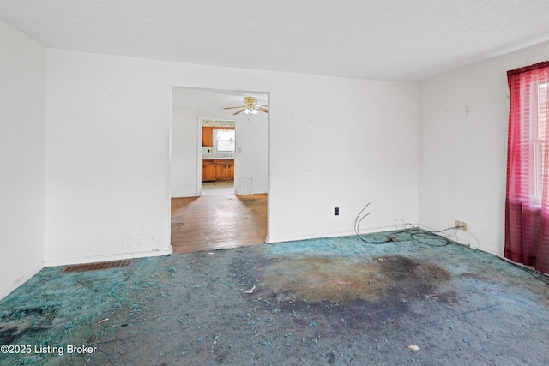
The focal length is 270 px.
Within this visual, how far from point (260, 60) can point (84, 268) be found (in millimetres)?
2899

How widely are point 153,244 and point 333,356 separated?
7.76 feet

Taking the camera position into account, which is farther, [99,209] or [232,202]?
[232,202]

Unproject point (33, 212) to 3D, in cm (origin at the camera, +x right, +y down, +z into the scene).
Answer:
(-231, 28, 255)

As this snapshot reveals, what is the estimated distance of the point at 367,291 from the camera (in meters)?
2.28

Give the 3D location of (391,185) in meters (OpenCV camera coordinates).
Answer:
(1.78, 0.04, 4.07)

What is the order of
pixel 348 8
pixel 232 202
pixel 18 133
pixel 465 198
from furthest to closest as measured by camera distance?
pixel 232 202
pixel 465 198
pixel 18 133
pixel 348 8

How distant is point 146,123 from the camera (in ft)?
9.92

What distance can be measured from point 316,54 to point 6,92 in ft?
9.09

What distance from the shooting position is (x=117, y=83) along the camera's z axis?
2.91 meters

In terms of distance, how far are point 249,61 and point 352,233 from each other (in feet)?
8.87

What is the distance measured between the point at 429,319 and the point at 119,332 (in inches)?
83.3

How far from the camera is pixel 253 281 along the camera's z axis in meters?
2.48

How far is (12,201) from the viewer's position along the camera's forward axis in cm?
227

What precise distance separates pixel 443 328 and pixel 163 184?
9.59 feet

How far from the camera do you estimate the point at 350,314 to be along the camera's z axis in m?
1.96

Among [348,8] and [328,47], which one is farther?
[328,47]

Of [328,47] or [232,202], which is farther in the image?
[232,202]

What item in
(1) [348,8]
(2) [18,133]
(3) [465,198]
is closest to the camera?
(1) [348,8]

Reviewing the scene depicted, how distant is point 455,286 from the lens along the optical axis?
2.37m

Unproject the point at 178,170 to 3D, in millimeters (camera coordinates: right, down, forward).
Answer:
(-2487, -335, 6941)

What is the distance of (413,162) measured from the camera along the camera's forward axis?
414 centimetres

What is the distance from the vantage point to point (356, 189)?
12.8ft
